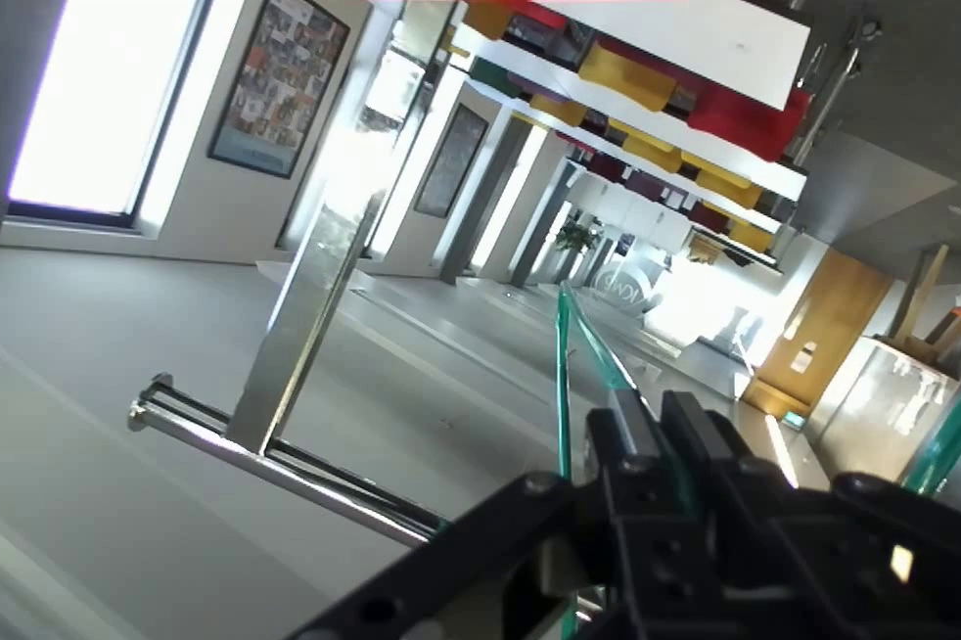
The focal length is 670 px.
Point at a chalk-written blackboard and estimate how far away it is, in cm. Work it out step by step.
Pixel: (465, 133)
Endpoints: (428, 215), (474, 112)
Size in the image = √((474 - 428)² + (215 - 112)²) = 113 px
Real size ≈ 114.7 cm
Depth = focal length × real size / size in the image = 670 × 114.7 / 113 = 680.1 cm
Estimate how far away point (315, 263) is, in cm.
35.9
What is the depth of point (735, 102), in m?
2.985
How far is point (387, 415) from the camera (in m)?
3.863
